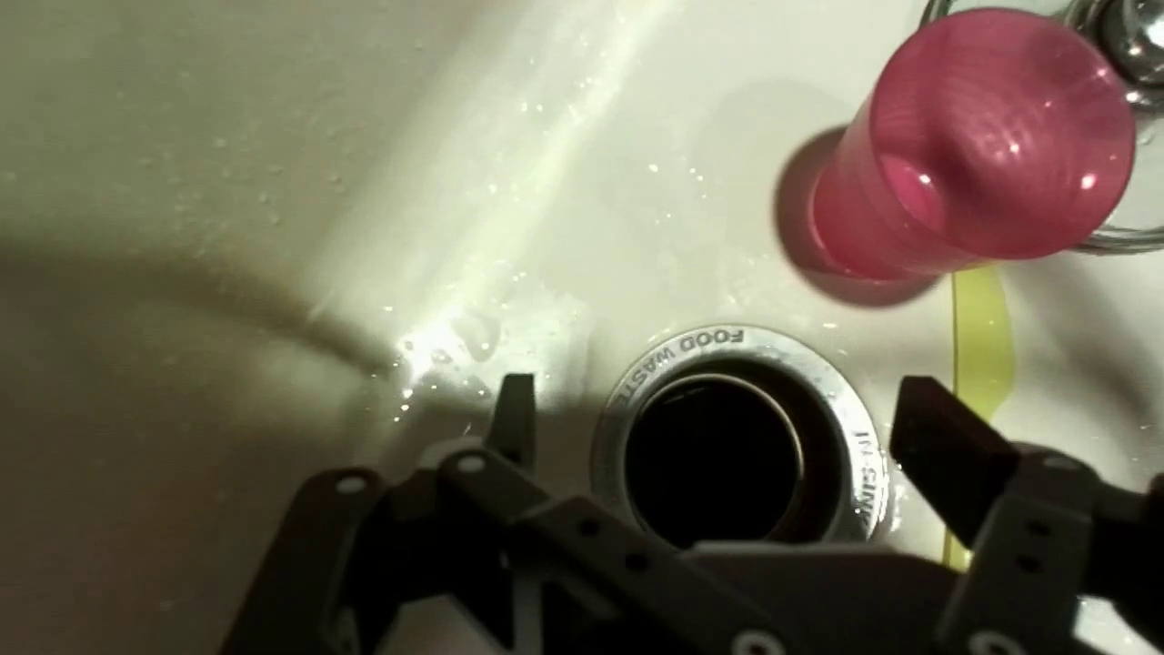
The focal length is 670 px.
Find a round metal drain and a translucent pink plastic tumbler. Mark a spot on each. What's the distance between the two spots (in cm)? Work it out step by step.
Round metal drain: pixel (737, 458), depth ≈ 25.9 cm
Translucent pink plastic tumbler: pixel (976, 174), depth ≈ 25.2 cm
Offset across the image ≈ 14.0 cm
Depth offset = 25.9 - 25.2 = 0.7 cm
Total distance = sqrt(offset across the image^2 + depth offset^2) = sqrt(14.0^2 + 0.7^2) = 14.0 cm
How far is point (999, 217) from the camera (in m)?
0.241
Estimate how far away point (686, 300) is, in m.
0.266
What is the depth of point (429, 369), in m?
0.256
